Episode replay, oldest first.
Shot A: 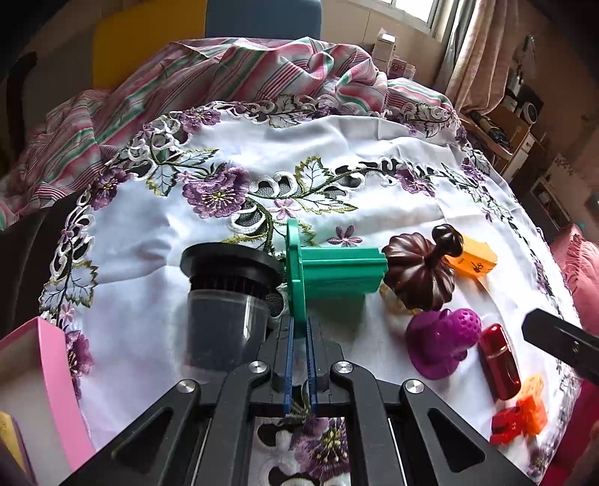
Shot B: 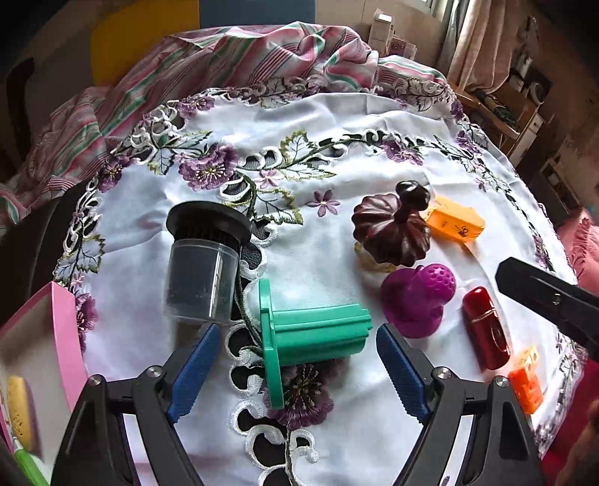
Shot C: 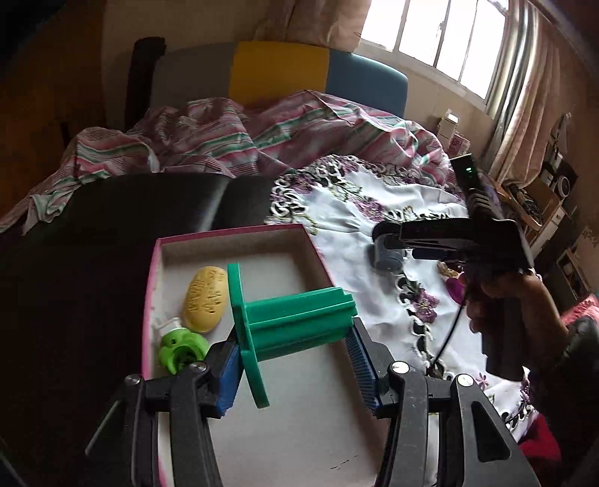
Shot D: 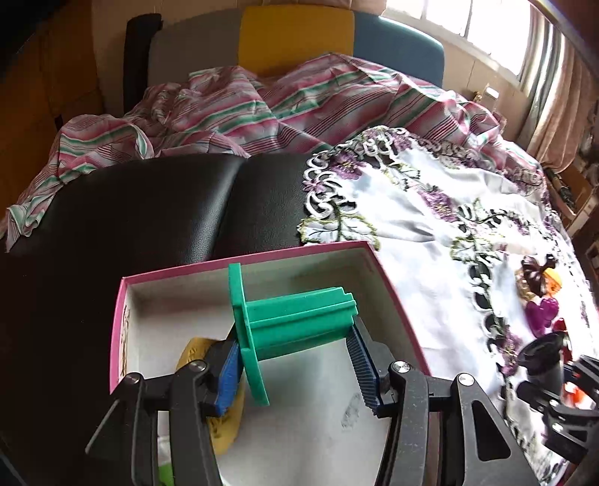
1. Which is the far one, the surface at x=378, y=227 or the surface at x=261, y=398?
the surface at x=378, y=227
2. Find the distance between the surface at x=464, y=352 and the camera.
0.148 m
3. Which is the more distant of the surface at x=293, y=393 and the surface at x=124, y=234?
the surface at x=124, y=234
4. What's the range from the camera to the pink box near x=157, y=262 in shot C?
0.228 m
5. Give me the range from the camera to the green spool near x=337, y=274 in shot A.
0.131 m
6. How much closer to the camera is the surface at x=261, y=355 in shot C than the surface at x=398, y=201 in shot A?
0.118 m
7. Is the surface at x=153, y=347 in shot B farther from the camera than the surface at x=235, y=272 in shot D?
yes
